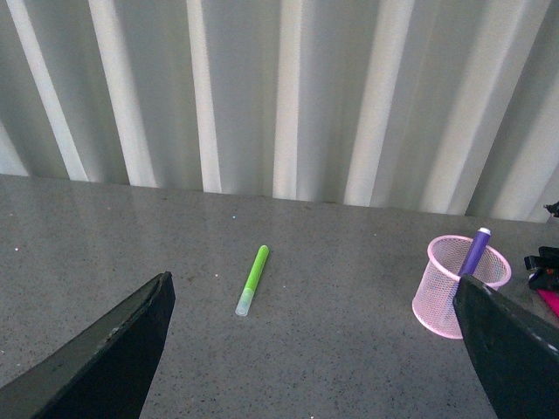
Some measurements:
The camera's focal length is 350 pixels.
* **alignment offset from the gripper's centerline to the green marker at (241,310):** 5.7 cm to the left, 25.7 cm down
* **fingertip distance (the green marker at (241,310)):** 36.0 cm
